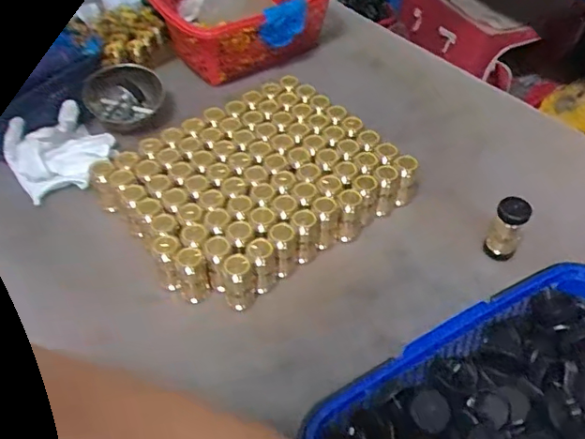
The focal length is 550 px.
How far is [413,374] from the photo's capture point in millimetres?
458

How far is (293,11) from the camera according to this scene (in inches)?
31.26

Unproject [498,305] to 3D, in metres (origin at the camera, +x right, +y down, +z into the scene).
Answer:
(0.185, 0.077, 0.494)

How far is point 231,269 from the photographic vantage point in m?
0.562

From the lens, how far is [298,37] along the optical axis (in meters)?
0.843

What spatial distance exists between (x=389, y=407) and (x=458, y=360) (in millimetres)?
81

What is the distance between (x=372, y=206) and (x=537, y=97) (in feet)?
4.251

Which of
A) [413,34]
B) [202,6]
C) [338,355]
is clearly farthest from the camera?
[413,34]

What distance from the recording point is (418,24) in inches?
63.67

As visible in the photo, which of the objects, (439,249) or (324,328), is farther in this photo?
(439,249)

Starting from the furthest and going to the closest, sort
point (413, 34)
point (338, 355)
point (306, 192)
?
point (413, 34) → point (306, 192) → point (338, 355)

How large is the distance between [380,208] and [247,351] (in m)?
0.243

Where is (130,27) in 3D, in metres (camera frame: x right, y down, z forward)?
(-0.268, -0.318, 0.909)

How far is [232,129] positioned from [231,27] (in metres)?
0.180

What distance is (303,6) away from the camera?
803 millimetres

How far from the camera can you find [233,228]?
1.975 ft

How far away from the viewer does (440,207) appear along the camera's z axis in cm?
70.9

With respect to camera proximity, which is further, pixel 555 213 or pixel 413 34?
pixel 413 34

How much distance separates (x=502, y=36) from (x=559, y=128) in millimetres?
869

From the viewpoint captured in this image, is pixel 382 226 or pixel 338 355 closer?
pixel 338 355

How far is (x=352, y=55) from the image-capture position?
862 mm

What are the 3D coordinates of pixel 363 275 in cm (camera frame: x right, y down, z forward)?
(8.1, 6.4, 62.8)

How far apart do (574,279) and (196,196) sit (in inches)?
15.93
